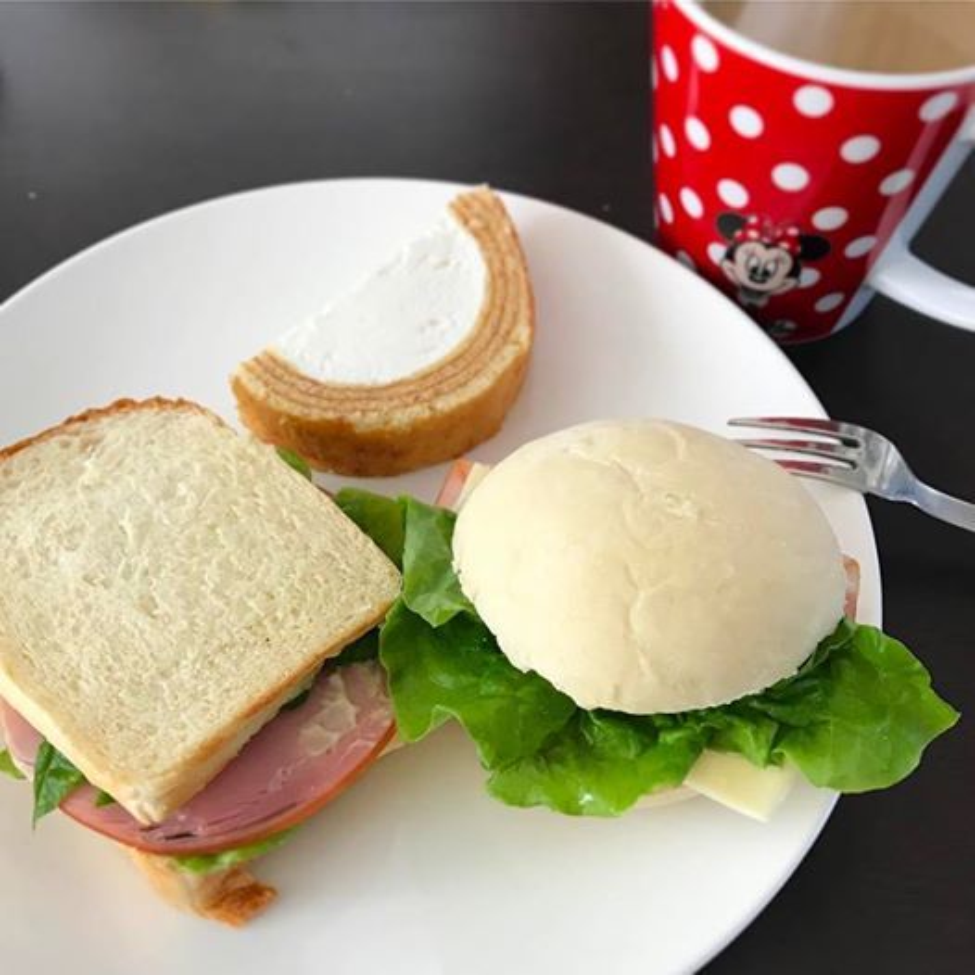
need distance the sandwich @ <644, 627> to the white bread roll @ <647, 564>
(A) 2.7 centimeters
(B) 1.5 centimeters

B

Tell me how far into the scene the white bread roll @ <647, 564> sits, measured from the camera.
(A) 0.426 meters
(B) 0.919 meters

A

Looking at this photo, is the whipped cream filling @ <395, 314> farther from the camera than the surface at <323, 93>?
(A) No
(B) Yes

A

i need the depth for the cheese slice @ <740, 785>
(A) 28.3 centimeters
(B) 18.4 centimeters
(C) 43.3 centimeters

C

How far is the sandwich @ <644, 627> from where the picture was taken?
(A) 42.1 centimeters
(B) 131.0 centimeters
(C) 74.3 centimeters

A

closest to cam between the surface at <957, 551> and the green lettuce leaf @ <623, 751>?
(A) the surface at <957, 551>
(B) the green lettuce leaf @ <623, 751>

B

